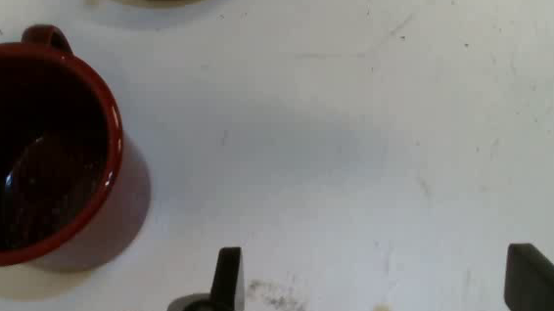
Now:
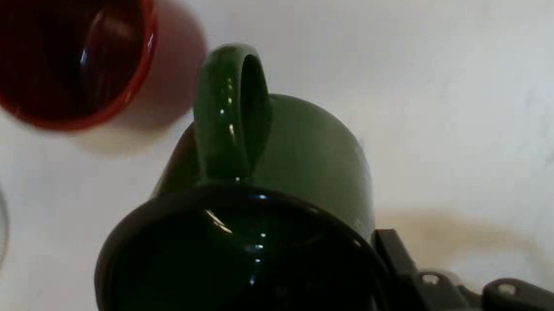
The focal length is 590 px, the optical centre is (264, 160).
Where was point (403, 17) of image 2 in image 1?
[355, 177]
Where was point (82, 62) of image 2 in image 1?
[6, 190]
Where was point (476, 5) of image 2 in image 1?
[422, 174]
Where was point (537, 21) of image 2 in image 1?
[479, 195]
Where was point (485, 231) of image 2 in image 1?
out of view
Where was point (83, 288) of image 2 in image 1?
out of view
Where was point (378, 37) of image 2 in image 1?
[330, 194]
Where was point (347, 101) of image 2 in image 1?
[297, 255]
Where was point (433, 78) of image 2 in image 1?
[383, 240]
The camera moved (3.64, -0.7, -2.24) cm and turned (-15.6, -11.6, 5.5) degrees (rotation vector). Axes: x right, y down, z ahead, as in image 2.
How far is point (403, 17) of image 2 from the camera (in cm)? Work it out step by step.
Match in image 1: (355, 177)
Lens distortion: small
Without the rotation = (355, 177) rotated by (15.6, 11.6, -5.5) degrees = (482, -6)
Parallax in x = 482 - 403 = 79 px
Pixels from centre = 482 - 264 = 218 px
Depth = (focal length * move right - pixels from centre * move ahead) / parallax = (590 * 3.64 - 218 * (-2.24)) / 79 = (2147.6 - (-488.32)) / 79 = 2635.92 / 79 = 33.4 cm
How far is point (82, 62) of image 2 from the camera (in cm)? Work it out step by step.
Match in image 1: (6, 190)
Lens distortion: small
Without the rotation = (6, 190) rotated by (15.6, 11.6, -5.5) degrees = (132, 48)
Parallax in x = 132 - 82 = 50 px
Pixels from centre = 132 - 264 = -132 px
Depth = (focal length * move right - pixels from centre * move ahead) / parallax = (590 * 3.64 - (-132) * (-2.24)) / 50 = (2147.6 - 295.68) / 50 = 1851.92 / 50 = 37.0 cm
